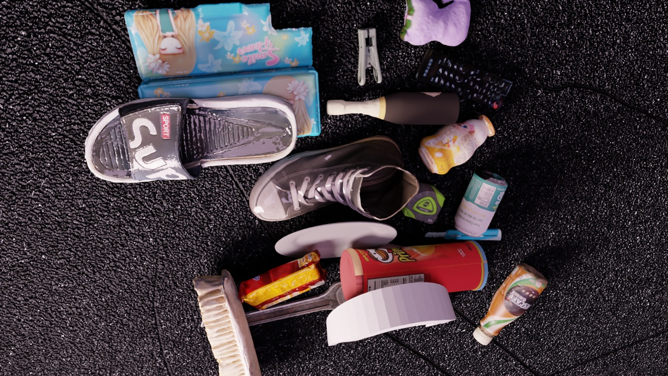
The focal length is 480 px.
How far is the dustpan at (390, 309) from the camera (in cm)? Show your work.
Opposite edges: (326, 322), (450, 298)
Real size ≈ 19.6 cm
Size in pixels = √((450 - 326)² + (322 - 298)²) = 126 px
Depth = focal length · real size / size in pixels = 480 · 19.6 / 126 = 74.7 cm
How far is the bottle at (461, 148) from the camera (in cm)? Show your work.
Opposite edges: (423, 162), (492, 123)
Real size ≈ 11.7 cm
Size in pixels = √((492 - 423)² + (162 - 123)²) = 79 px
Depth = focal length · real size / size in pixels = 480 · 11.7 / 79 = 71.1 cm
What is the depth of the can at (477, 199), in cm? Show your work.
Opposite edges: (494, 173), (465, 234)
Real size ≈ 10.8 cm
Size in pixels = √((494 - 465)² + (234 - 173)²) = 68 px
Depth = focal length · real size / size in pixels = 480 · 10.8 / 68 = 76.2 cm
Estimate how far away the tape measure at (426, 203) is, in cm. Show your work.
Opposite edges: (432, 185), (415, 219)
Real size ≈ 6.0 cm
Size in pixels = √((432 - 415)² + (219 - 185)²) = 38 px
Depth = focal length · real size / size in pixels = 480 · 6.0 / 38 = 75.8 cm
